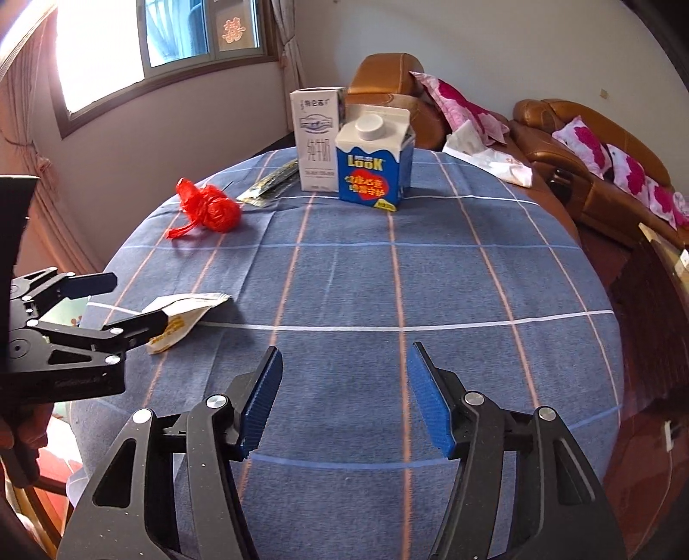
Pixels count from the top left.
> Point (x=345, y=461) is it farther from camera than the wrapper located at (x=185, y=318)? (Y/N)
N
> Is the camera more than 100cm away from point (x=467, y=88)? (Y/N)
Y
> How far away from the viewer does point (x=353, y=397) sit, in centimetres? Reply in plain English.
From the viewpoint of this photo, point (x=353, y=397) is 15.0cm away.
> Which of point (x=144, y=225) or point (x=312, y=94) is the shorter distance from the camera? Reply in plain English.
For point (x=144, y=225) versus point (x=312, y=94), closer to the camera is point (x=312, y=94).
